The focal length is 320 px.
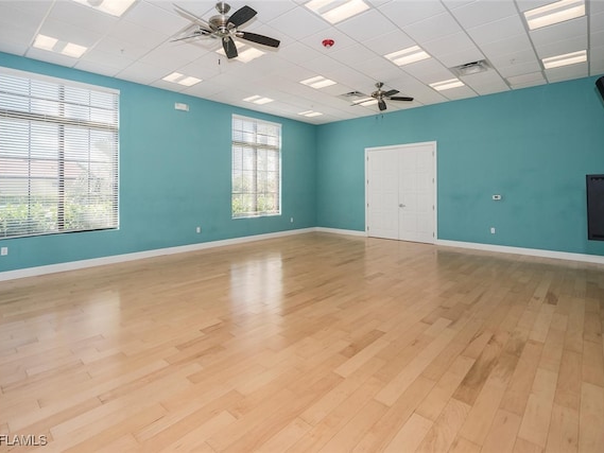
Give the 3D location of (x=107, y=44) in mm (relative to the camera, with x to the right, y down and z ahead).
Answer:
(-2717, -2561, 4628)

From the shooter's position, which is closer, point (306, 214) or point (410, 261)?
point (410, 261)

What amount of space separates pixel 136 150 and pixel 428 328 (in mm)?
6002

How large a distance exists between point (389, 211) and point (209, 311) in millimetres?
6338

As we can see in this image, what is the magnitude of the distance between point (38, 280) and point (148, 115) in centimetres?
348

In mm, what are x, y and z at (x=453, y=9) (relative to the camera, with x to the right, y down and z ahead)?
(1742, -2493, 3637)

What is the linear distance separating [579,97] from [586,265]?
3.10m

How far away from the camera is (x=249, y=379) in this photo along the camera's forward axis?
2258mm

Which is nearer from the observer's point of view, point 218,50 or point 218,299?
point 218,299

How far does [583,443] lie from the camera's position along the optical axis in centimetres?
160

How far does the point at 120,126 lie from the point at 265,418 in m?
6.07

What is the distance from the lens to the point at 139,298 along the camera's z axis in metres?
4.07

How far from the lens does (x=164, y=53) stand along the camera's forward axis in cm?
492

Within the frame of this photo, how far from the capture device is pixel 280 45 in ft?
15.0

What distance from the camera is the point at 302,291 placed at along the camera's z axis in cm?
426

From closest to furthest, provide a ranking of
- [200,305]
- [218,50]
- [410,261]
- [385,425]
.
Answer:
1. [385,425]
2. [200,305]
3. [218,50]
4. [410,261]

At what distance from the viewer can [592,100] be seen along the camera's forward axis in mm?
5647

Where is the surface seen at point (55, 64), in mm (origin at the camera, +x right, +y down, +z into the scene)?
(-3973, -2626, 5364)

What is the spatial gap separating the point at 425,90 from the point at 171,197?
576 cm

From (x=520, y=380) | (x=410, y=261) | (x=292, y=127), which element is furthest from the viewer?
(x=292, y=127)

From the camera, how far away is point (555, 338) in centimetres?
279

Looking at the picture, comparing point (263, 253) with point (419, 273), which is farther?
point (263, 253)

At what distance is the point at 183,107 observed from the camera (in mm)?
6982
